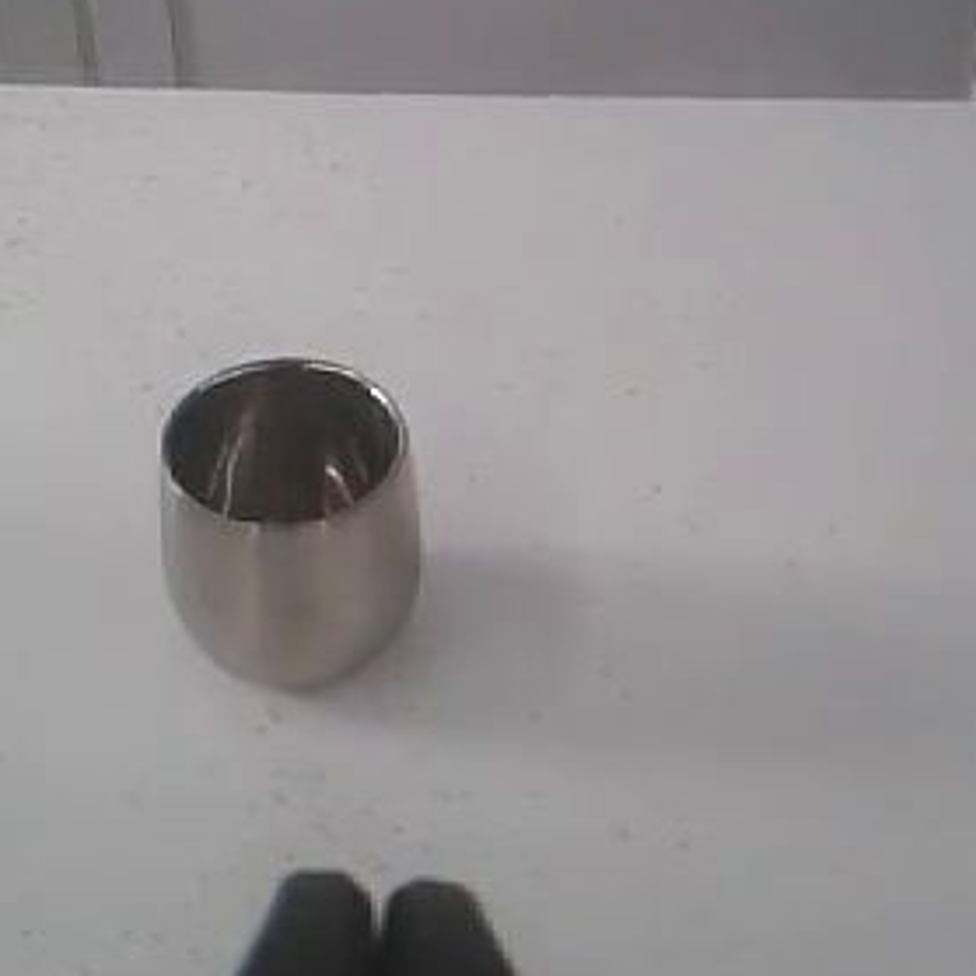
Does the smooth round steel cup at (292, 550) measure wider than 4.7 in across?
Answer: Nope.
